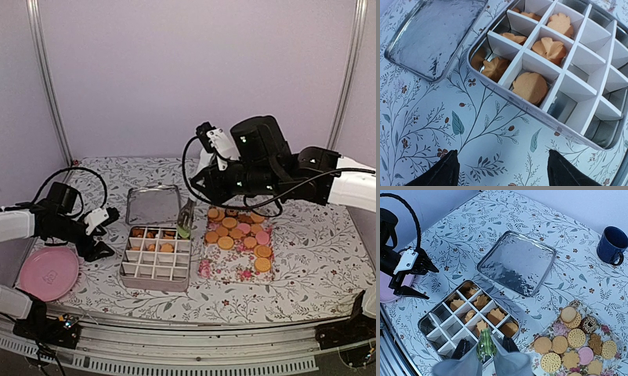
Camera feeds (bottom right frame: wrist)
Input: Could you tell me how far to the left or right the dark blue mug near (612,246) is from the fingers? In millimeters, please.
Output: 354 mm right.
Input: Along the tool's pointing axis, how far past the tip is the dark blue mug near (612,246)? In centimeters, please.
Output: Approx. 27.1 cm.
